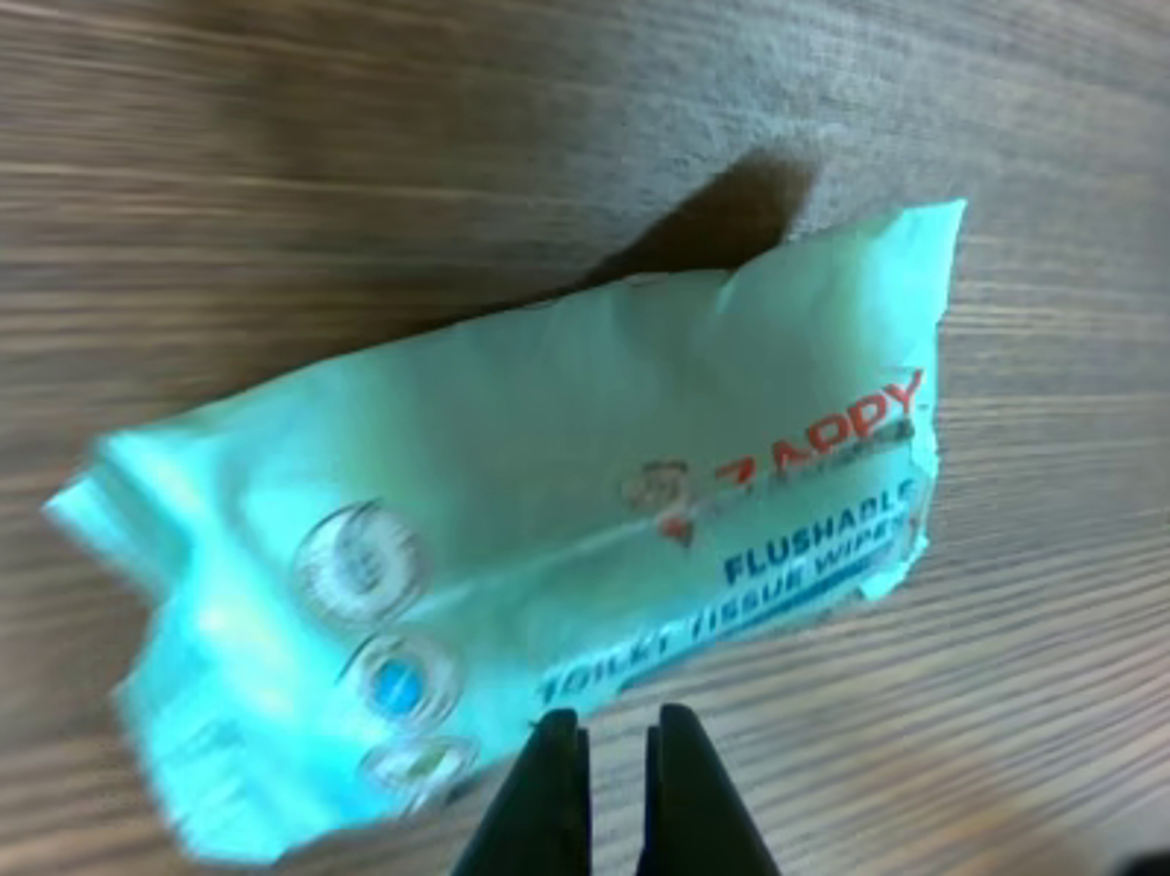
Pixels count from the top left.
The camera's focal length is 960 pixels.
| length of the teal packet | 114 mm. |
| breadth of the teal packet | 51 mm. |
